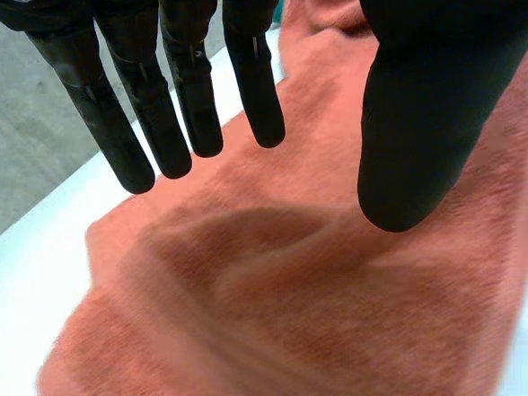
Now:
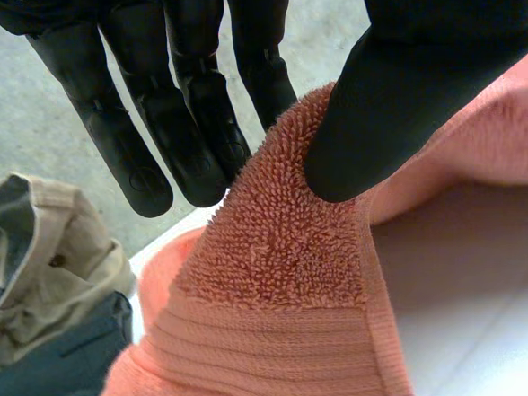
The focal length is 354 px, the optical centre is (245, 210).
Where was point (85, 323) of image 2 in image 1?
out of view
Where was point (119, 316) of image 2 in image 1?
out of view
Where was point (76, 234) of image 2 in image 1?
out of view
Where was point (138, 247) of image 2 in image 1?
out of view
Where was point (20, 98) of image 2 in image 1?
out of view
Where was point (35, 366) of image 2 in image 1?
out of view
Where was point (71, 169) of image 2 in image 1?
out of view
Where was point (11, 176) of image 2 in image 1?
out of view
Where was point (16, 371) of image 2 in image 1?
out of view
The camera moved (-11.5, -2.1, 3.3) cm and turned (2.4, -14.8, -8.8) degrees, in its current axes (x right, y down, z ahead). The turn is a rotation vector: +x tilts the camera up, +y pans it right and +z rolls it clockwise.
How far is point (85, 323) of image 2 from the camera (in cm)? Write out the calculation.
Match in image 1: out of view, so can't triangulate
Depth by eye ≈ 34.7 cm
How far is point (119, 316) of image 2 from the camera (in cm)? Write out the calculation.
Match in image 1: out of view, so can't triangulate
Depth by eye ≈ 37.4 cm
